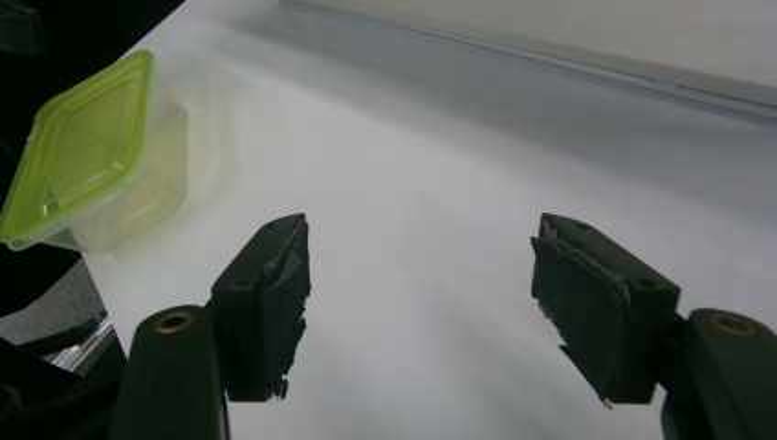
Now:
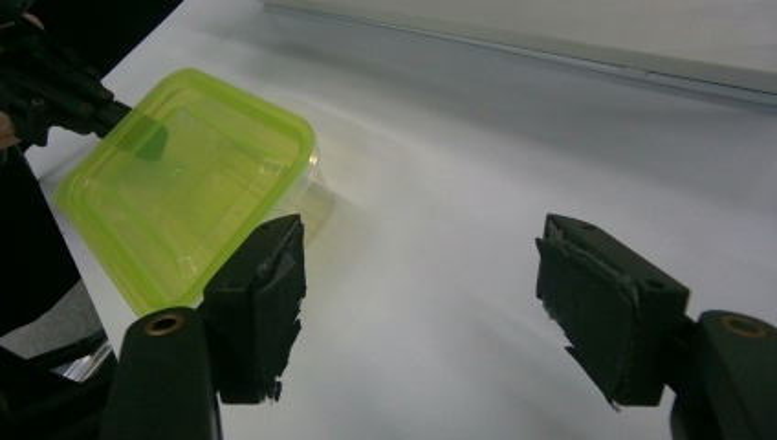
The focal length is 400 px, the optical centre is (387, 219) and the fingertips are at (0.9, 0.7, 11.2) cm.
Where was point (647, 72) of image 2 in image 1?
[678, 86]
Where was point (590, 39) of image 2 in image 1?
[621, 51]
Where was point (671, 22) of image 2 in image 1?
[705, 38]
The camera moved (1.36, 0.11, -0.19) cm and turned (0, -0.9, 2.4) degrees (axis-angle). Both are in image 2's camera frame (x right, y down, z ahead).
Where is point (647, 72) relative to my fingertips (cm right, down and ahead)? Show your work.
Same point in image 1: (678, 86)
Lens distortion: small
With the camera's turn undone = (678, 86) rotated by (0, 0.9, -2.4) degrees = (682, 72)
Disparity in x = 682 - 647 = 35 px
Pixels from centre = 682 - 387 = 295 px
Depth = (focal length * move right - pixels from centre * move ahead) / disparity = (400 * 1.36 - 295 * (-0.19)) / 35 = (544 - (-56.05)) / 35 = 600.05 / 35 = 17.1 cm
Right of the camera = (x - centre x) * depth / focal length = (647 - 387) * 17.1 / 400 = 11.1 cm
Down from the camera = (y - centre y) * depth / focal length = (72 - 219) * 17.1 / 400 = -6.3 cm
From the fingertips = (right, down, depth) - fingertips = (11.1, -6.3, 17.1) - (0.9, 0.7, 11.2) = (10.2, -7.0, 5.9) cm
Would closing now pinch that exact spot? no
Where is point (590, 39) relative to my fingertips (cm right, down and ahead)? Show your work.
Same point in image 1: (621, 51)
Lens distortion: small
With the camera's turn undone = (621, 51) rotated by (0, 0.9, -2.4) degrees = (622, 40)
Disparity in x = 622 - 590 = 32 px
Pixels from centre = 622 - 387 = 235 px
Depth = (focal length * move right - pixels from centre * move ahead) / disparity = (400 * 1.36 - 235 * (-0.19)) / 32 = (544 - (-44.65)) / 32 = 588.65 / 32 = 18.4 cm
Right of the camera = (x - centre x) * depth / focal length = (590 - 387) * 18.4 / 400 = 9.3 cm
Down from the camera = (y - centre y) * depth / focal length = (39 - 219) * 18.4 / 400 = -8.3 cm
From the fingertips = (right, down, depth) - fingertips = (9.3, -8.3, 18.4) - (0.9, 0.7, 11.2) = (8.4, -9.0, 7.2) cm
Would closing now pinch that exact spot? no
